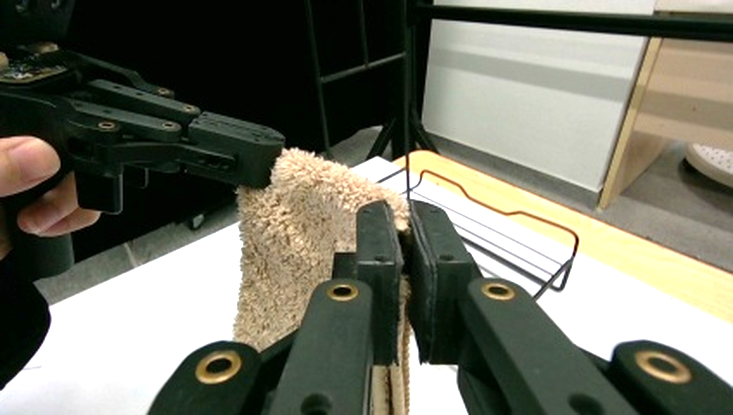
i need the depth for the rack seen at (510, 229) 43.0 centimeters
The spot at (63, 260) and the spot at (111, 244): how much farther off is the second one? 113.6 centimeters
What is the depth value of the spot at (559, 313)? 32.9 centimeters
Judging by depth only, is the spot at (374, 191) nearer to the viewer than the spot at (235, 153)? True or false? true
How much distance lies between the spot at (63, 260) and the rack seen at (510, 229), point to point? 40.2 centimeters
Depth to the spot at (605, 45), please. 114.8 centimeters
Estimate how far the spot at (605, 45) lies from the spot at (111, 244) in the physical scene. 178.3 centimeters
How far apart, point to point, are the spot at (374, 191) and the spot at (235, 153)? 7.3 centimeters
